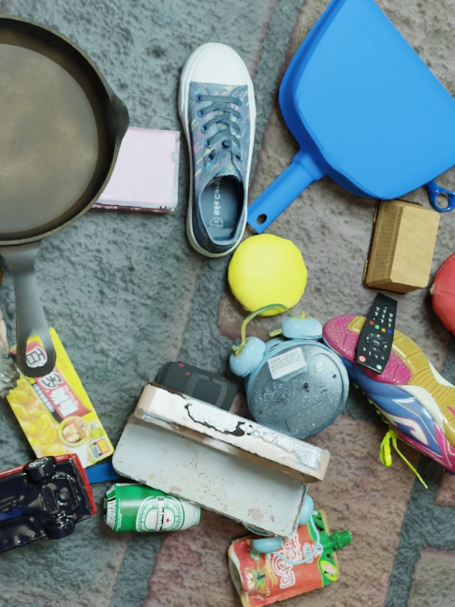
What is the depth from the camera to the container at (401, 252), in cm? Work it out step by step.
Opposite edges: (410, 202), (394, 292)
True size across the line of sight ≈ 10.8 cm
Size in pixels = sqrt((410 - 394)^2 + (292 - 202)^2) = 91 px
Focal length ≈ 860 px
Distance from the camera = focal length * true size / size in pixels = 860 * 10.8 / 91 = 102.1 cm
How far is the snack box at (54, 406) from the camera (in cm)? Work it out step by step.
Opposite edges: (49, 328), (111, 455)
True size across the line of sight ≈ 15.2 cm
Size in pixels = sqrt((111 - 49)^2 + (455 - 328)^2) = 141 px
Distance from the camera = focal length * true size / size in pixels = 860 * 15.2 / 141 = 92.7 cm
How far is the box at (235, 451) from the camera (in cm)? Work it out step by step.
Opposite edges: (126, 423), (306, 495)
True size across the line of sight ≈ 20.9 cm
Size in pixels = sqrt((306 - 126)^2 + (495 - 423)^2) = 194 px
Distance from the camera = focal length * true size / size in pixels = 860 * 20.9 / 194 = 92.6 cm
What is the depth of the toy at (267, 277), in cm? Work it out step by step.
Opposite edges: (227, 273), (307, 273)
True size across the line of sight ≈ 9.1 cm
Size in pixels = 307 - 227 = 80 px
Distance from the camera = focal length * true size / size in pixels = 860 * 9.1 / 80 = 97.8 cm
